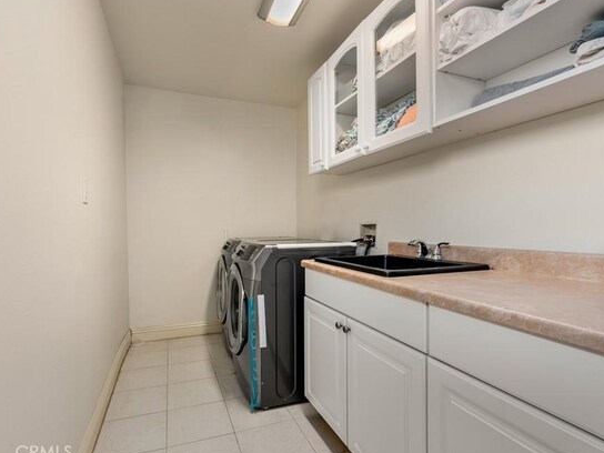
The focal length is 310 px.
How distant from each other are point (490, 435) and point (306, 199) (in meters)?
2.58

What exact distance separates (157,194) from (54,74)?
1.91 m

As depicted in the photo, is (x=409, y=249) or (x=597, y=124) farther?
(x=409, y=249)

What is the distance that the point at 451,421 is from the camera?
0.90m

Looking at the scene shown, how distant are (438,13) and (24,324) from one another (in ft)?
5.95

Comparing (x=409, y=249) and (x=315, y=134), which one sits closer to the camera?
(x=409, y=249)

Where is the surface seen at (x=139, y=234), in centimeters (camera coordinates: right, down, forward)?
(-155, 8, 288)

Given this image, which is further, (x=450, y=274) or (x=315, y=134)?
(x=315, y=134)

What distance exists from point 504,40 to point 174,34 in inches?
77.7

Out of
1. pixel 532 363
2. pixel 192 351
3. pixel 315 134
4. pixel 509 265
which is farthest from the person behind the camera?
pixel 192 351

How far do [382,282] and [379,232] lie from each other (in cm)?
102

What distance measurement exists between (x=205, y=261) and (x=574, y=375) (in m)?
2.91

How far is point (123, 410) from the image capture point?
1811mm

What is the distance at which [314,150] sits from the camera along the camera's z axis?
2.32 meters

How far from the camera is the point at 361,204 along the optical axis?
230 centimetres

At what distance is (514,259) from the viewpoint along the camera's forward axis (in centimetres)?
131

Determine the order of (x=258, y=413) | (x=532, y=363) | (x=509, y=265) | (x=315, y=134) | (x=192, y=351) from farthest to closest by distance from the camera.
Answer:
(x=192, y=351)
(x=315, y=134)
(x=258, y=413)
(x=509, y=265)
(x=532, y=363)

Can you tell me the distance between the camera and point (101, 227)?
1824 millimetres

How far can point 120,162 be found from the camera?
2550 mm

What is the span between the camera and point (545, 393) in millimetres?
683

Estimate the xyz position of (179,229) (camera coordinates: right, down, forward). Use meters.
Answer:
(-1.22, 0.03, 3.03)

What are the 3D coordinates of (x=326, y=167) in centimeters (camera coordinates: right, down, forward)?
(17, -42, 219)

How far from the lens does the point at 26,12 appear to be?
89 cm
